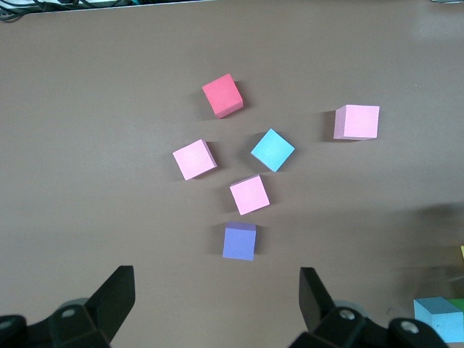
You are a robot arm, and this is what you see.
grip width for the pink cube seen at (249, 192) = 61 millimeters
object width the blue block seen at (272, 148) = 61 millimeters
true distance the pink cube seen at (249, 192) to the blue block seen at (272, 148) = 96 millimeters
